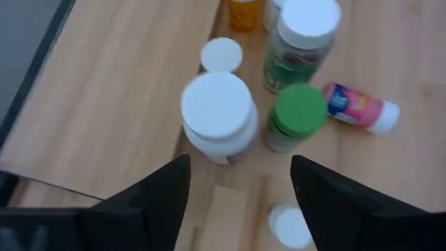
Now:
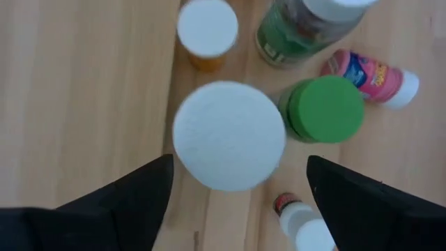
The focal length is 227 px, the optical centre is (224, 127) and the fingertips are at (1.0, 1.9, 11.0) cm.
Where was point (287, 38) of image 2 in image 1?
[275, 63]
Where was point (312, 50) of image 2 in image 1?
[300, 75]
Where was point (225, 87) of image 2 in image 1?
[216, 75]
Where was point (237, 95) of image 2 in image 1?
[222, 80]
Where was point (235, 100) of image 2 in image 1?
[221, 83]
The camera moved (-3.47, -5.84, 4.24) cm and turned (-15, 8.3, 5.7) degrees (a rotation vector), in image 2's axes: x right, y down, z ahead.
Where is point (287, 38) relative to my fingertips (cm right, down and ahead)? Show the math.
Match in image 1: (275, 63)
Lens distortion: small
Corrected for the turn = (275, 63) rotated by (15, -8.3, -5.7) degrees = (235, -10)
Parallax in x = 235 - 287 = -52 px
Pixels from centre = 235 - 224 = 11 px
Depth = (focal length * move right - pixels from centre * move ahead) / parallax = (227 * (-3.47) - 11 * 4.24) / (-52) = (-787.69 - 46.64) / (-52) = -834.33 / (-52) = 16.0 cm
Right of the camera = (x - centre x) * depth / focal length = (287 - 224) * 16.0 / 227 = 4.4 cm
Down from the camera = (y - centre y) * depth / focal length = (38 - 127) * 16.0 / 227 = -6.3 cm
Offset = (right, down, depth) - fingertips = (4.4, -6.3, 16.0) - (1.0, 1.9, 11.0) = (3.4, -8.2, 5.0) cm
Would closing now pinch that exact spot? no
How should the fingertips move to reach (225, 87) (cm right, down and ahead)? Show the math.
Match in image 1: (216, 75)
Lens distortion: small
Corrected for the turn = (216, 75) rotated by (15, -8.3, -5.7) degrees = (171, 8)
Parallax in y = 8 - 87 = -79 px
Pixels from centre = 8 - 127 = -119 px
Depth = (focal length * move down - pixels from centre * move ahead) / parallax = (227 * (-5.84) - (-119) * 4.24) / (-79) = (-1325.68 - (-504.56)) / (-79) = -821.12 / (-79) = 10.4 cm
Right of the camera = (x - centre x) * depth / focal length = (225 - 224) * 10.4 / 227 = 0.0 cm
Down from the camera = (y - centre y) * depth / focal length = (87 - 127) * 10.4 / 227 = -1.8 cm
Offset = (right, down, depth) - fingertips = (0.0, -1.8, 10.4) - (1.0, 1.9, 11.0) = (-1.0, -3.7, -0.6) cm
Would closing now pinch that exact spot? no
